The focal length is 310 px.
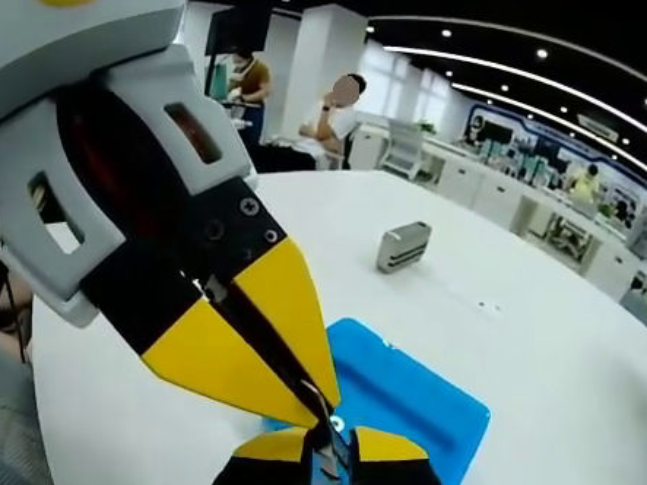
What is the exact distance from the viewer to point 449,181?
2.464 meters

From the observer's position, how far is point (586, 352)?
37.5 cm

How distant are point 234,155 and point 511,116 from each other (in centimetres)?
650.8

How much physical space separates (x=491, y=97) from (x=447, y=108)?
0.960 metres

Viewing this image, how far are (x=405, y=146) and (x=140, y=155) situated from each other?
112.58 inches

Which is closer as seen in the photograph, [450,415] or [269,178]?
[450,415]

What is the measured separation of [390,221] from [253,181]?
0.639 metres

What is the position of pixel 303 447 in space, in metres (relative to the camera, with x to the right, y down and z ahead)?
(-0.006, 0.060, 0.077)

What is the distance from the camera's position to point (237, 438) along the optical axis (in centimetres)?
20.6

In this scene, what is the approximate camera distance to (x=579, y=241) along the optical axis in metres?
3.239

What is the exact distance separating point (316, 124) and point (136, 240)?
2.241 metres

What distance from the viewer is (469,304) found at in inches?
17.62

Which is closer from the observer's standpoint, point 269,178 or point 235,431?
point 235,431

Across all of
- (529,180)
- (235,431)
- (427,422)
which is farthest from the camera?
(529,180)

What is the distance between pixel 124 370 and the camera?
0.235m

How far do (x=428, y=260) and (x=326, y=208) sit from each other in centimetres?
26.2

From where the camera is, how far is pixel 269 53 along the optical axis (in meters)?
3.786

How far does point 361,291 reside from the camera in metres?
0.430

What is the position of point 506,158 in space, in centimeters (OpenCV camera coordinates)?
(286.0, -140.8, 417.0)

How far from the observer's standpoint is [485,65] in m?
3.663

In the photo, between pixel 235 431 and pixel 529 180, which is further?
pixel 529 180

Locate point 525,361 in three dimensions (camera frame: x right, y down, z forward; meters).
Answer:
(0.283, 0.159, 0.341)

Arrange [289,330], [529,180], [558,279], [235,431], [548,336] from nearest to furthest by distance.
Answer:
[289,330] → [235,431] → [548,336] → [558,279] → [529,180]
